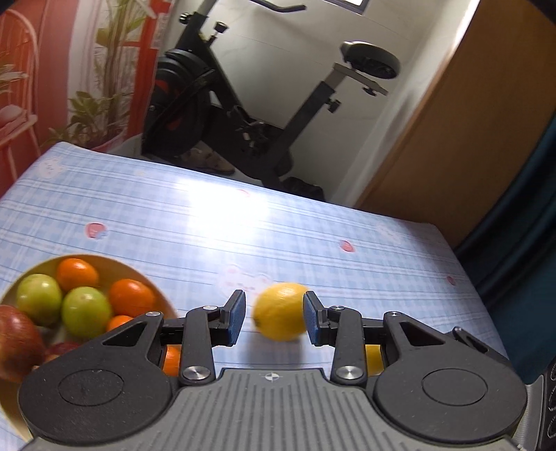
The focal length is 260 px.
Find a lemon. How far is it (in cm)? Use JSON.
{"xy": [278, 307], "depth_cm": 21.6}
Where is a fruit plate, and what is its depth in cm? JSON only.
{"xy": [111, 270], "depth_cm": 20.4}
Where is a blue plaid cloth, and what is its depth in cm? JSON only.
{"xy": [205, 237], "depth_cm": 30.5}
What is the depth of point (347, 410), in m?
0.05
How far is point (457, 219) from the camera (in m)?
0.56
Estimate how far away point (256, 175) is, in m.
1.03
